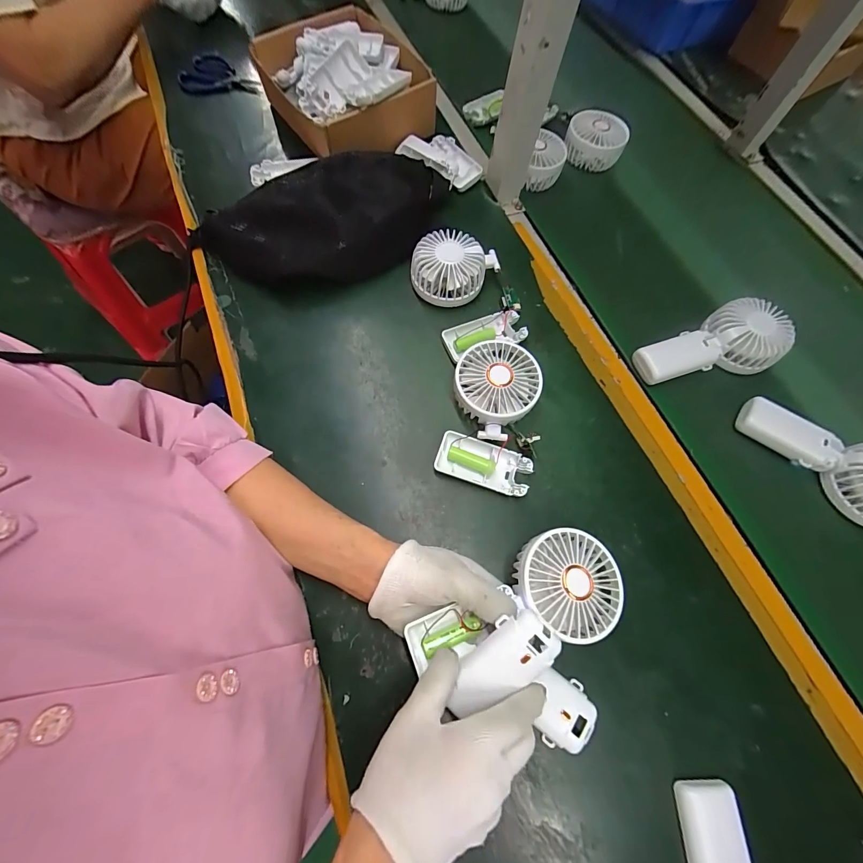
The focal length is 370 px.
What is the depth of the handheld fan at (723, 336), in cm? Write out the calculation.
Opposite edges: (649, 385), (786, 314)
Physical size: about 18.1 cm
Size in the image = sqrt((786 - 649)^2 + (385 - 314)^2) = 154 px
Depth = focal length * physical size / size in the image = 370 * 18.1 / 154 = 43.5 cm
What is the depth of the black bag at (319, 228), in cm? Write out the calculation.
Opposite edges: (231, 269), (440, 176)
Physical size: about 27.6 cm
Size in the image = sqrt((440 - 231)^2 + (269 - 176)^2) = 229 px
Depth = focal length * physical size / size in the image = 370 * 27.6 / 229 = 44.6 cm
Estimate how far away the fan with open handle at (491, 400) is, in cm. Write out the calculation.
Opposite edges: (510, 339), (478, 485)
Physical size: about 15.5 cm
Size in the image = sqrt((510 - 478)^2 + (485 - 339)^2) = 149 px
Depth = focal length * physical size / size in the image = 370 * 15.5 / 149 = 38.5 cm
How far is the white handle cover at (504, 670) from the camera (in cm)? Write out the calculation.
Opposite edges: (448, 709), (544, 629)
Physical size: about 9.2 cm
Size in the image = sqrt((544 - 448)^2 + (709 - 629)^2) = 125 px
Depth = focal length * physical size / size in the image = 370 * 9.2 / 125 = 27.2 cm
